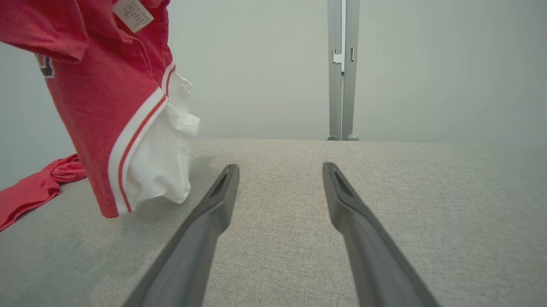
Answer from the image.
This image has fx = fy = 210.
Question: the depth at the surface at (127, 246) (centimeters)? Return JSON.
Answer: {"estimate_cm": 24.6}

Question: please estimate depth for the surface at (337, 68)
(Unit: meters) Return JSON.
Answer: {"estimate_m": 0.609}

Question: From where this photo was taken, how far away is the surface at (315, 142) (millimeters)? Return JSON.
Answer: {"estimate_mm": 433}

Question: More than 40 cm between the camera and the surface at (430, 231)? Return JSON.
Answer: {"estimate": false}

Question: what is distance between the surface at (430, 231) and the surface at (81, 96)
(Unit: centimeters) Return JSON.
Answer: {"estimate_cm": 35.7}

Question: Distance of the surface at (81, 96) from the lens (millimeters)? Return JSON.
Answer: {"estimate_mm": 184}

